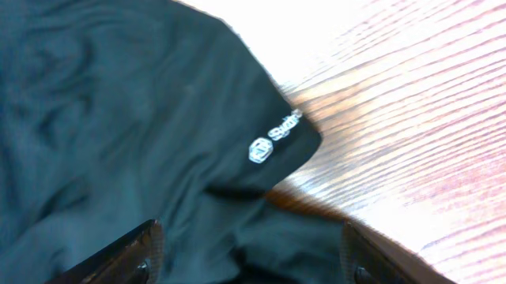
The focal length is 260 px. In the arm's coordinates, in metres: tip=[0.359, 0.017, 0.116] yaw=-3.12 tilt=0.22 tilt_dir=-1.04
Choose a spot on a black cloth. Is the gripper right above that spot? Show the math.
Black cloth: at (141, 99)
Going straight down, the gripper lands at: (267, 148)
Error right in the image ≈ -0.109 m
Error up in the image ≈ 0.039 m
Image right, in the arm's axes = (cos(yaw), sin(yaw)) = (cos(-3.12), sin(-3.12)) = (-1.000, -0.022)
Image up, in the arm's axes = (-sin(yaw), cos(yaw)) = (0.022, -1.000)
Move = error right * image right + error up * image up = -0.109 * (-1.000, -0.022) + 0.039 * (0.022, -1.000) = (0.110, -0.037) m
Target = tip + move = (0.359, 0.017) + (0.110, -0.037) = (0.469, -0.020) m
Length of the move = sqrt(0.110^2 + (-0.037)^2) = 0.116 m
Lined up (within 0.02 m)? 0.116 >= 0.02, so no
